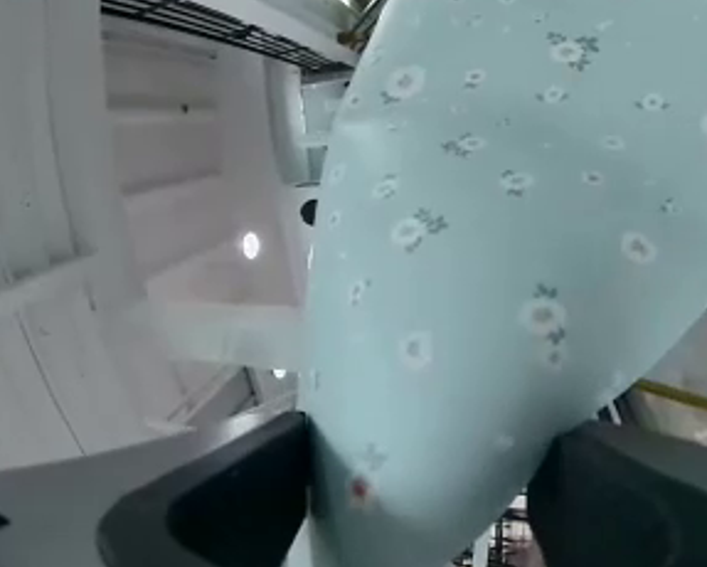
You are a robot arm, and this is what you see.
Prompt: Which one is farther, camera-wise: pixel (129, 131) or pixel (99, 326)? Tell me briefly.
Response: pixel (129, 131)

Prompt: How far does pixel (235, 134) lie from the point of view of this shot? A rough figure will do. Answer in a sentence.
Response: It's roughly 756 cm from the lens.

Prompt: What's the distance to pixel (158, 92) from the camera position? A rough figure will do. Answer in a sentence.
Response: I'd say 590 cm.

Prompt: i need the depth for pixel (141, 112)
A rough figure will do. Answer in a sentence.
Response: I'd estimate 565 cm.

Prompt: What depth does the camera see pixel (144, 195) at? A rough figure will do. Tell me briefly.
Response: About 595 cm from the camera.

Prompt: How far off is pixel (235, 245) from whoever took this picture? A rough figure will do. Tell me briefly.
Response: Roughly 792 cm.

